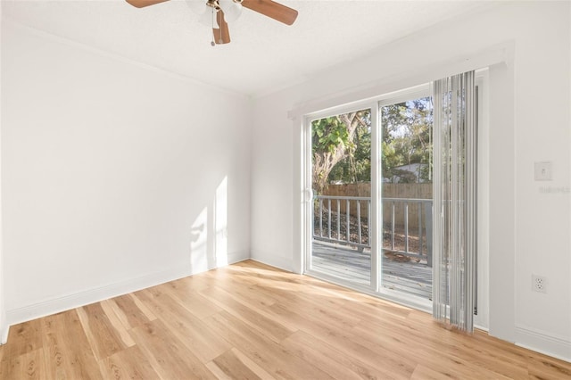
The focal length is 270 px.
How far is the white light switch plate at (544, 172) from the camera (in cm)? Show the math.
Opposite edges: (543, 161), (543, 181)
Real size ≈ 13.2 cm
Apparent size = 181 − 161 = 20 px
Depth = focal length × real size ÷ apparent size = 270 × 13.2 ÷ 20 = 178.2 cm
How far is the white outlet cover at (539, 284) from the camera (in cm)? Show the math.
Opposite edges: (538, 275), (538, 292)
Real size ≈ 11.3 cm
Apparent size = 292 − 275 = 17 px
Depth = focal length × real size ÷ apparent size = 270 × 11.3 ÷ 17 = 179.5 cm
